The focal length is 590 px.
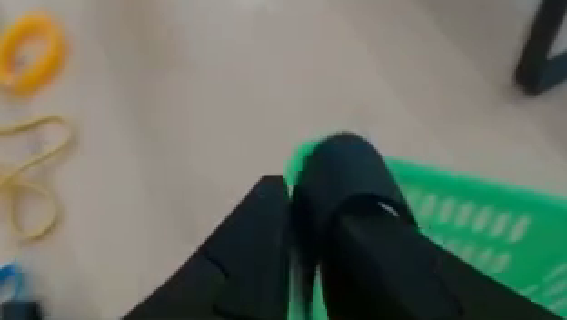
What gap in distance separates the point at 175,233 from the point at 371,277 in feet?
0.725

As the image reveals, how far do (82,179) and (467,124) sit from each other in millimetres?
204

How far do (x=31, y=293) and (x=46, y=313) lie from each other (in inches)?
0.52

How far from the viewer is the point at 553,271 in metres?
0.237

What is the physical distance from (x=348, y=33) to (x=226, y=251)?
0.966ft

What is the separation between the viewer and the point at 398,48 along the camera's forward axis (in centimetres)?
34.6

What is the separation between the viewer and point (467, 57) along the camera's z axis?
13.41 inches

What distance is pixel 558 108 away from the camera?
1.054 feet

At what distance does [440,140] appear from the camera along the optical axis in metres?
0.312

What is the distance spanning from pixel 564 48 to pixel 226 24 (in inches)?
7.84

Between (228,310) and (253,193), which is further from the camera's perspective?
(253,193)

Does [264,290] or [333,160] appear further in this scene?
[333,160]

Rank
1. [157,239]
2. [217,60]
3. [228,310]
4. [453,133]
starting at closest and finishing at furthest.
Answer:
[228,310] < [157,239] < [453,133] < [217,60]

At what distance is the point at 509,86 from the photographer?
0.330 m

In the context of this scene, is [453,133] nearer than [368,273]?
No

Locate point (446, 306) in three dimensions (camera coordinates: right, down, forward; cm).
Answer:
(1.7, 1.5, 6.5)

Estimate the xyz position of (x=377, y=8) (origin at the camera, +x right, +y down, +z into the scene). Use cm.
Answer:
(5.8, -9.4, 36.4)

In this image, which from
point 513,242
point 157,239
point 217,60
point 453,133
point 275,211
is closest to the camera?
point 275,211

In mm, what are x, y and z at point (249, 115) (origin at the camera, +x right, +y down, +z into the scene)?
(-19, -25, 323)

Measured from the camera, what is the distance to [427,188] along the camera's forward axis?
0.789ft

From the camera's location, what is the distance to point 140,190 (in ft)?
0.983

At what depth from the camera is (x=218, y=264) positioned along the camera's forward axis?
2.81 inches
